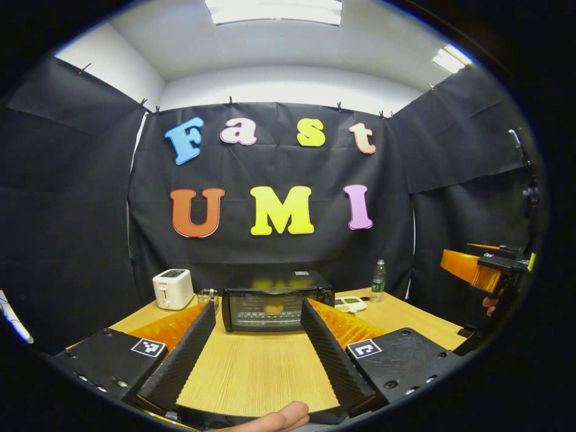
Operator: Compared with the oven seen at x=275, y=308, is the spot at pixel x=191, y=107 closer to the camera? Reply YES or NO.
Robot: NO
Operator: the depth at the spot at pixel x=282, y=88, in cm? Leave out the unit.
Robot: 125.8
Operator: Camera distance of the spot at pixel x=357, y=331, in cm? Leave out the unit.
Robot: 8.8
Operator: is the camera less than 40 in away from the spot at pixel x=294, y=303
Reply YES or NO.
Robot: YES
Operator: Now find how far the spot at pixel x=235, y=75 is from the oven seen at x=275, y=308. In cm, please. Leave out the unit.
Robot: 203.5
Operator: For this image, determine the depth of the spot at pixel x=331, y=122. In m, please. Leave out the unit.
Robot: 1.151
